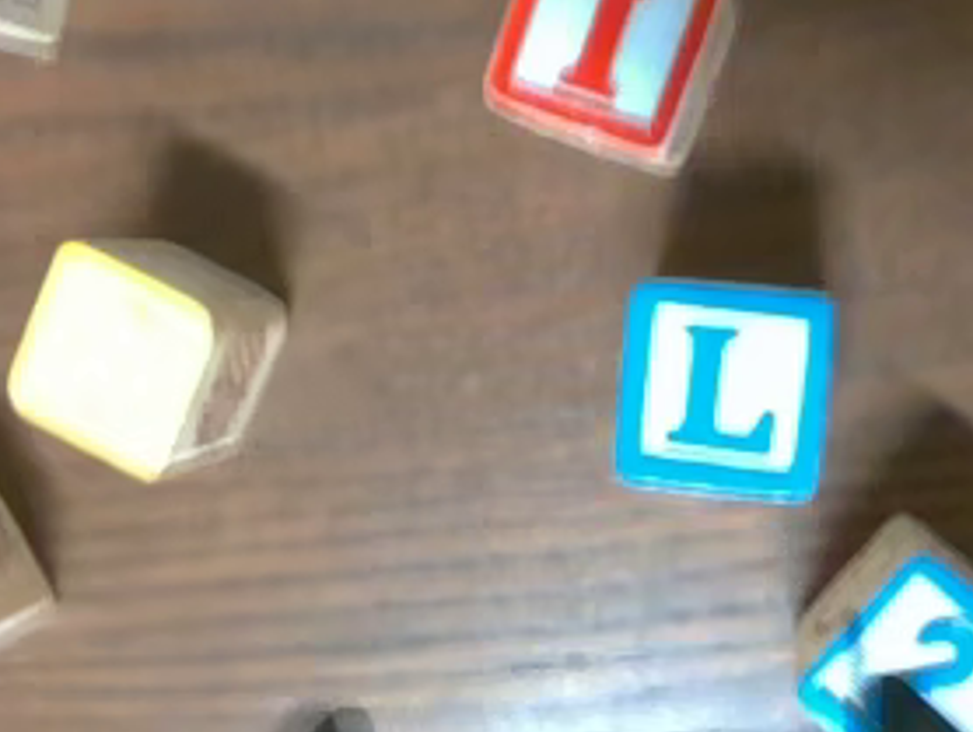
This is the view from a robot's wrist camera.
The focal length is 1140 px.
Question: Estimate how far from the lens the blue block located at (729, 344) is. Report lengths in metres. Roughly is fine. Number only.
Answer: 0.17

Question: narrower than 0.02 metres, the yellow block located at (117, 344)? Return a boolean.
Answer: false

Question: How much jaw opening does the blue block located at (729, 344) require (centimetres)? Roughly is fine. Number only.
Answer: 3

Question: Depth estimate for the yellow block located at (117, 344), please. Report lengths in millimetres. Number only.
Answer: 185

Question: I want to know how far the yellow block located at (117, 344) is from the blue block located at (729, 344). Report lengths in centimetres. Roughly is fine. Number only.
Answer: 10

